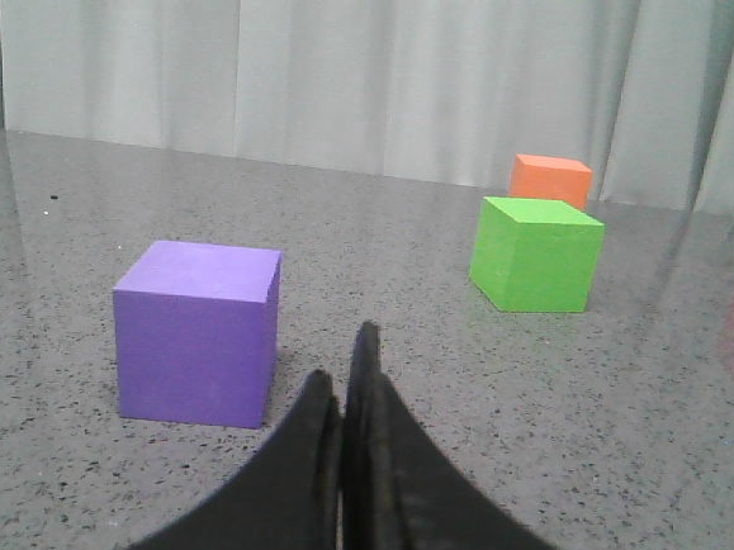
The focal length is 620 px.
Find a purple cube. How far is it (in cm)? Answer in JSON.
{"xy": [194, 303], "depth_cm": 24.3}
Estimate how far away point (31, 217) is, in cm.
48.6
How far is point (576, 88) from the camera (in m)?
0.703
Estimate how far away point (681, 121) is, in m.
0.698
